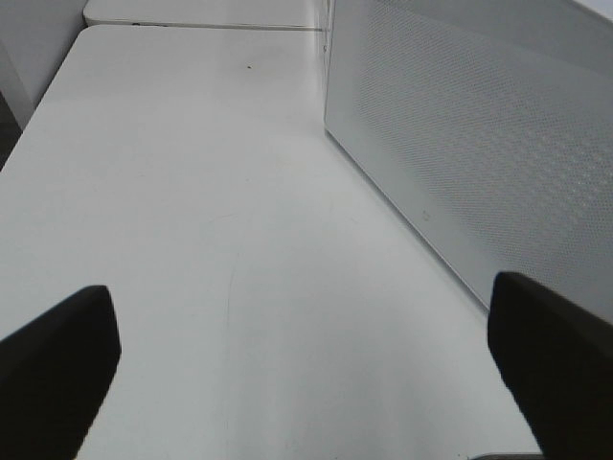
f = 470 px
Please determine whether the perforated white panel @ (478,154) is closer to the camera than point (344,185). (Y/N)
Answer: Y
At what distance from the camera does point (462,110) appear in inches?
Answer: Roughly 13.7 inches
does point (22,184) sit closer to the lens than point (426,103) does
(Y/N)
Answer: N
